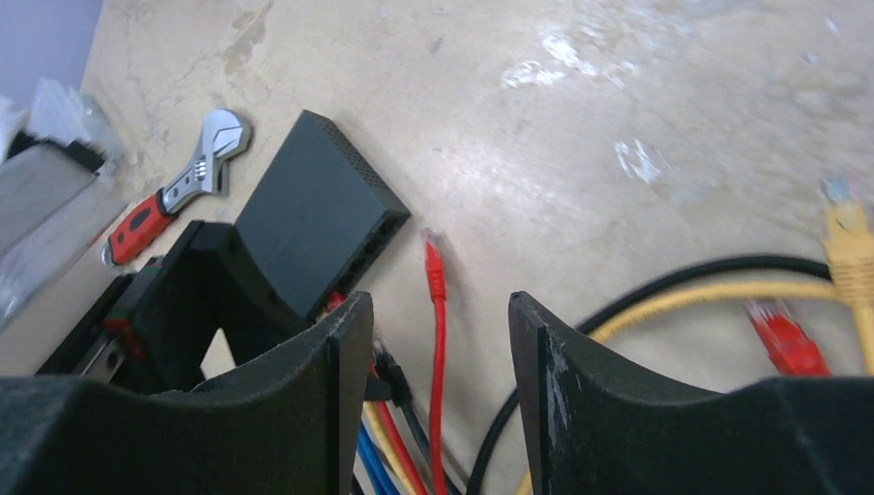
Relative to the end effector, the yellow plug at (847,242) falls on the right.
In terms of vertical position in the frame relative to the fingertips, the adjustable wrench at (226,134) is further up.
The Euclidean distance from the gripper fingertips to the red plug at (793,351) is 13.5 centimetres.
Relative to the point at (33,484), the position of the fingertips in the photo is higher.
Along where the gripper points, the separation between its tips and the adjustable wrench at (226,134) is 22.8 centimetres.
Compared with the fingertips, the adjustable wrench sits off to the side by 17.1 centimetres to the left.
